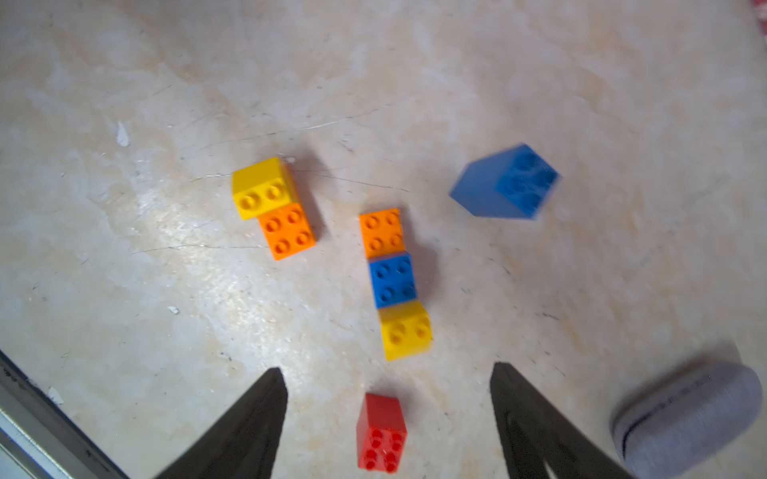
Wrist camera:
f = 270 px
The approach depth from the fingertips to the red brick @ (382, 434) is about 5.8 centimetres.
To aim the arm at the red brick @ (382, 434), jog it 0.4 centimetres left and 13.2 centimetres down.
